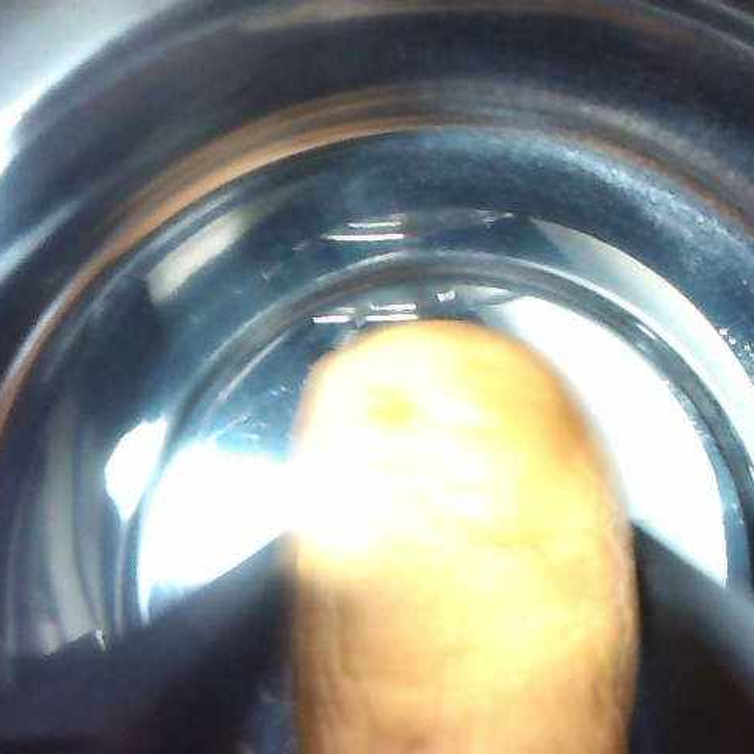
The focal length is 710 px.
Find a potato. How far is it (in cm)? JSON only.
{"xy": [465, 613], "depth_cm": 9.0}
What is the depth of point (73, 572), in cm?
14.5
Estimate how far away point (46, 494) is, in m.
0.141
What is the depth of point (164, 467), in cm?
15.7
